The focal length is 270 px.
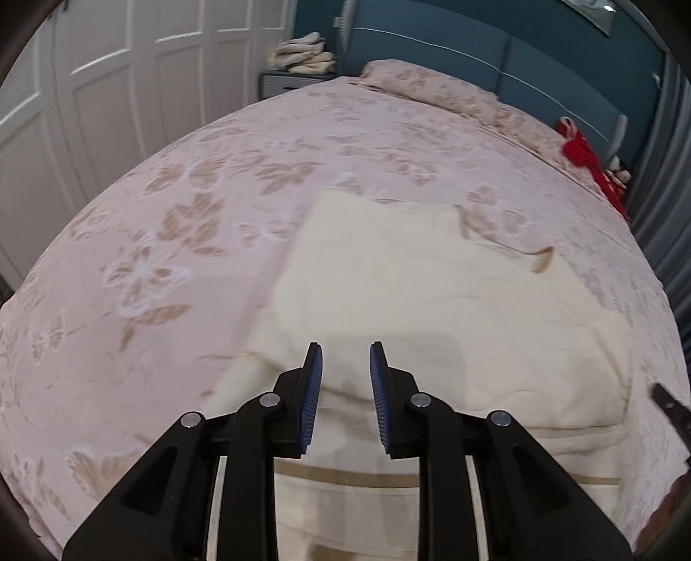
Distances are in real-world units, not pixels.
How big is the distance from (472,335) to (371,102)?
0.915 meters

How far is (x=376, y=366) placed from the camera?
3.81 inches

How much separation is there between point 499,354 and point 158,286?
32.1 cm

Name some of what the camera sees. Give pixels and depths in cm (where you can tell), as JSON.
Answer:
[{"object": "bed", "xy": [172, 225], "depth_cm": 27.8}, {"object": "large cream garment", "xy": [414, 294], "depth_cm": 20.9}, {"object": "pillow", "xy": [432, 81], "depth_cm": 92.4}, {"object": "red cloth", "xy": [583, 150]}]

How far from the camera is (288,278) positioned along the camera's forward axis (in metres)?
0.211

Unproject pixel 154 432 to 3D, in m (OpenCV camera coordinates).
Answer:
(-0.149, 0.118, 0.141)

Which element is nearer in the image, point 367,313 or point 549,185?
point 367,313

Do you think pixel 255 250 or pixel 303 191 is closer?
pixel 255 250

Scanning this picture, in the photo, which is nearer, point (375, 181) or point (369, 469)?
point (369, 469)

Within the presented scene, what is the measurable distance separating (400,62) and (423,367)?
4.540ft

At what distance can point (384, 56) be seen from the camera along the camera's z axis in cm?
108.1

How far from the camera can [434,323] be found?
0.193 meters

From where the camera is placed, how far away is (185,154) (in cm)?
38.8

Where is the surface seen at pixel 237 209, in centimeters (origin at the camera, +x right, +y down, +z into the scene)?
(-13.8, -9.0, 31.2)

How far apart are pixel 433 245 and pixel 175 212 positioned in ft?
1.045

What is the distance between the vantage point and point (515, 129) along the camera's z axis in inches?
35.56

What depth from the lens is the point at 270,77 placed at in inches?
49.48

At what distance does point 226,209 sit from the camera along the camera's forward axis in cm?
31.0
